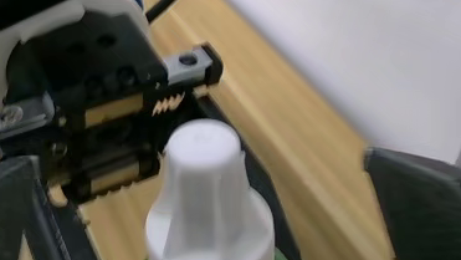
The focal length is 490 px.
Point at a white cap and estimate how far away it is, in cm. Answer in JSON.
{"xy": [209, 232], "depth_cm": 9.2}
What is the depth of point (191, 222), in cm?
9.1
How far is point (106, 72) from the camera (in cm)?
14.3
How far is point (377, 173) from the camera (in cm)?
10.0
